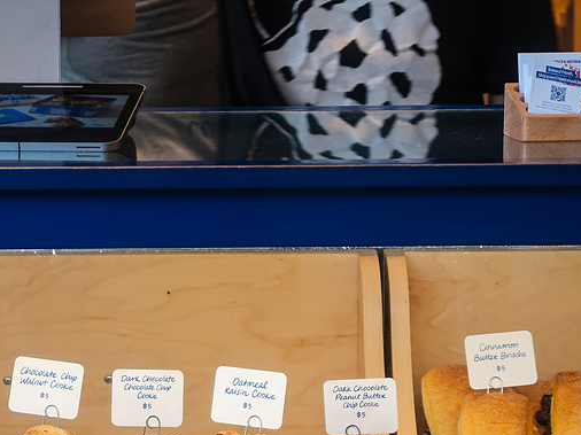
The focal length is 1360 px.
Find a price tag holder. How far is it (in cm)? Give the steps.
Pixel: (500, 359)
Edges: (467, 360), (535, 359)
Span in pixels = √((535 − 467)² + (360 − 359)²) = 68 px
Physical span ≈ 6.8 cm
Depth = focal length × physical span ÷ span in pixels = 1360 × 6.8 ÷ 68 = 136.0 cm
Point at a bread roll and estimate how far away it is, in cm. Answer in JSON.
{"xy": [444, 404], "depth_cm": 134.8}
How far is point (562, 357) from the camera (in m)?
1.39
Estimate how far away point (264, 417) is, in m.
1.32
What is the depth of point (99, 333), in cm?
138.0
